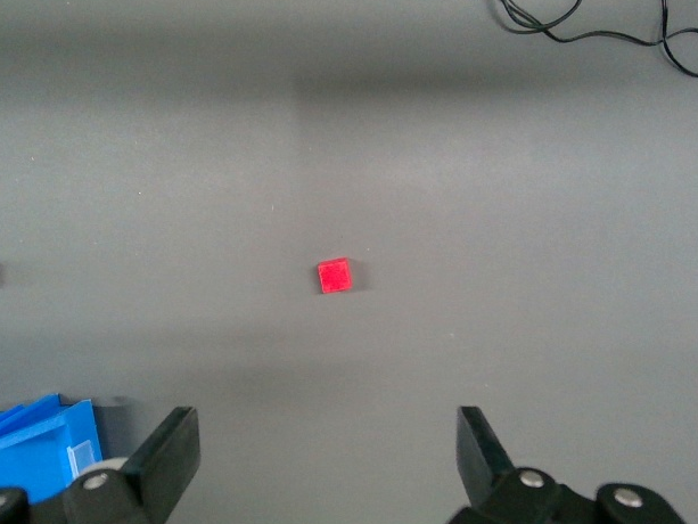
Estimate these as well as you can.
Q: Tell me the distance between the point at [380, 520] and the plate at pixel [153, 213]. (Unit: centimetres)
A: not found
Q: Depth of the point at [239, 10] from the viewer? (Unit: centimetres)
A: approx. 55.2 centimetres
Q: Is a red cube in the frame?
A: yep
